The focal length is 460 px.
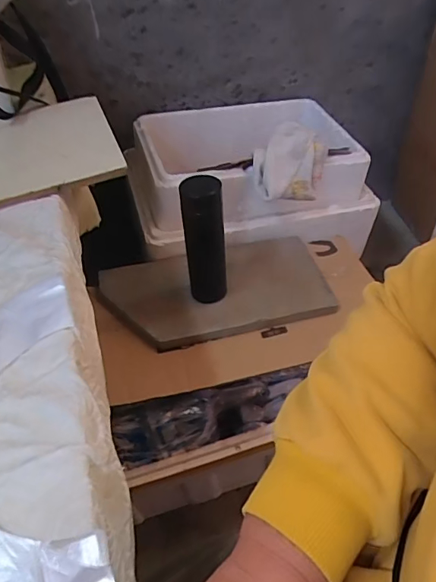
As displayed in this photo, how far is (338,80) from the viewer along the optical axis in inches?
40.14

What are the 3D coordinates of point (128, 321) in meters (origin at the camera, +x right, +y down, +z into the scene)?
(-0.147, 0.051, 0.749)

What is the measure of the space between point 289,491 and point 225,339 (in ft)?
1.502

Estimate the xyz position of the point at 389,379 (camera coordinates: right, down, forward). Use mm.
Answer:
(110, 57, 293)

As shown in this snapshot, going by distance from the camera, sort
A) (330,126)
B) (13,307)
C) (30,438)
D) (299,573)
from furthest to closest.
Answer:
(330,126) > (13,307) > (30,438) > (299,573)

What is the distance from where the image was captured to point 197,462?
74.3 centimetres

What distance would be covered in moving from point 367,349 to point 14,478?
0.917 feet

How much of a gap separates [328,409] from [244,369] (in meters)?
0.395

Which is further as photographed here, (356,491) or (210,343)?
(210,343)

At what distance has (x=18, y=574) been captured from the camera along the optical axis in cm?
30.6

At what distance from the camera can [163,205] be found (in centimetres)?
81.2

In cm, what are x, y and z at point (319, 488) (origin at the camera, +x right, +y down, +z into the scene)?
(5.9, 11.5, 26.4)

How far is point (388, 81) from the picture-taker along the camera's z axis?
1.093 m

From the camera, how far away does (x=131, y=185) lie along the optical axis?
906mm

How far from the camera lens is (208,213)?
659mm

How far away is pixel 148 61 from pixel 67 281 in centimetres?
60.0

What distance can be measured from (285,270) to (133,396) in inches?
13.99

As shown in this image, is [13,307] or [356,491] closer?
[356,491]

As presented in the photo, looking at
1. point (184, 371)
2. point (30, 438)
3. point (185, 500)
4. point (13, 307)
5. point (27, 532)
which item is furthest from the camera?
point (185, 500)

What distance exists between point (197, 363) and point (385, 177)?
833mm

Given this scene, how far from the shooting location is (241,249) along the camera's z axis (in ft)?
2.803

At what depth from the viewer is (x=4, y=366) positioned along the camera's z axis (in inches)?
16.39

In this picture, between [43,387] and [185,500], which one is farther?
[185,500]
